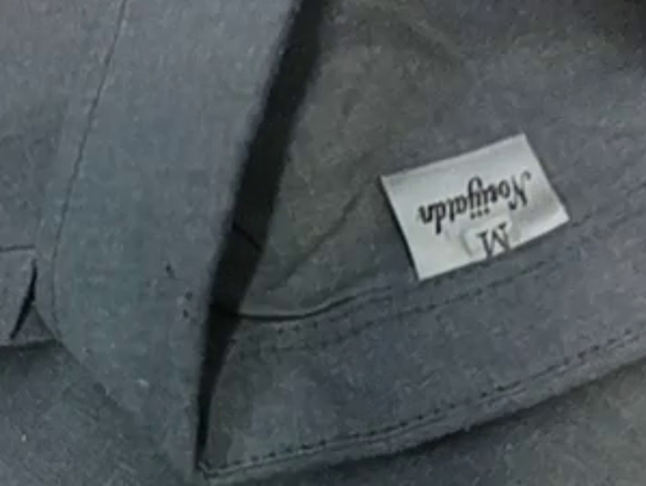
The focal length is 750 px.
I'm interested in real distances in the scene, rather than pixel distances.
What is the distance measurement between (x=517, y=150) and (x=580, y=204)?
1.7 cm

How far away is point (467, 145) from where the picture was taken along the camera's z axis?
157mm

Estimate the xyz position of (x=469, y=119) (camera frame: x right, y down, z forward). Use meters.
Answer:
(0.032, -0.027, 0.158)

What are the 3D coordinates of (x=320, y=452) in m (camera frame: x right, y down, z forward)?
(0.000, 0.040, 0.138)

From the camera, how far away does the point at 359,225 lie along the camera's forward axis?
0.499 feet

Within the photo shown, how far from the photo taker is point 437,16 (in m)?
0.161

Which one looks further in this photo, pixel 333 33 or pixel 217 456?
pixel 333 33

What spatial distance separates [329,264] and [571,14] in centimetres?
8.0

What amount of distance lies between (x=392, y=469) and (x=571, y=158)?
7.6 centimetres

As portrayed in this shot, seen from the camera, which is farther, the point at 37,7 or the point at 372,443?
the point at 37,7

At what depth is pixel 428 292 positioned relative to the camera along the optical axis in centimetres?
14.8

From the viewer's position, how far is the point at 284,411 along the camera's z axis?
140 mm

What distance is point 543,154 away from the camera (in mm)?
156

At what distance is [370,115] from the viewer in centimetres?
15.7

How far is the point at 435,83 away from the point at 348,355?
0.062m

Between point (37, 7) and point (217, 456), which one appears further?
point (37, 7)

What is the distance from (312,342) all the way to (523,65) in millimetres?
77

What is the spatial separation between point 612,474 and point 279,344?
0.238 feet

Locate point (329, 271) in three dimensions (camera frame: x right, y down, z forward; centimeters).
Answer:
(0.1, 0.6, 14.9)

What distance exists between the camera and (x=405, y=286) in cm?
14.8

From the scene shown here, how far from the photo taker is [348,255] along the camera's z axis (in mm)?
150
